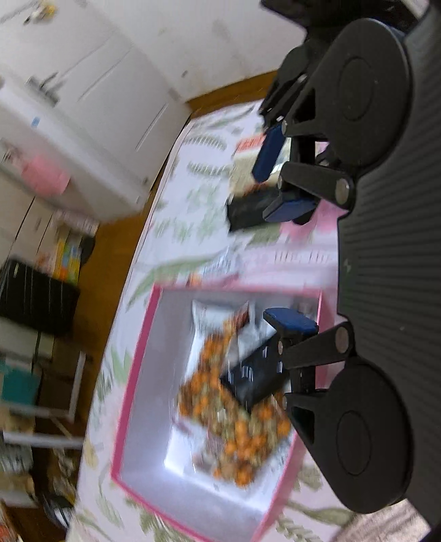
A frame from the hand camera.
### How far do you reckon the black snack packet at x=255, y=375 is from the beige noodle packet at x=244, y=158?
13.8 in

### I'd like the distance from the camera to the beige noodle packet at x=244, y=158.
16.3 in

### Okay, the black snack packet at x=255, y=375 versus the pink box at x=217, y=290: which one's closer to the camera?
the black snack packet

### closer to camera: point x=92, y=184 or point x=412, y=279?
point x=412, y=279

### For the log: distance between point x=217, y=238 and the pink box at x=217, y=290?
6.6 in

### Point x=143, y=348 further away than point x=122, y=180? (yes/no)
no

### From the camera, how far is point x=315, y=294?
8.1 in

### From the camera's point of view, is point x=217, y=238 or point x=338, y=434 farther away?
point x=217, y=238

